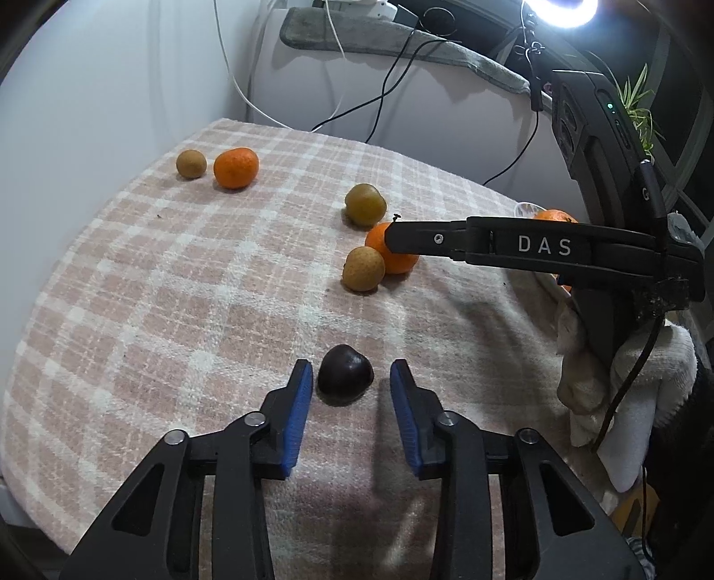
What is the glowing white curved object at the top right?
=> It is a lit lamp that looks like a ring light.
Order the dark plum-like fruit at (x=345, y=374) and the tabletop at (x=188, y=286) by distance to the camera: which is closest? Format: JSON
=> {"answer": "dark plum-like fruit"}
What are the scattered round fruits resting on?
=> They are resting on a pinkish-beige and white checked cloth.
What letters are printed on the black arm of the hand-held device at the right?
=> The letters DAS are printed on it.
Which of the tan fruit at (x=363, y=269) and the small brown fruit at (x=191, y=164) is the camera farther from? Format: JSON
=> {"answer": "small brown fruit"}
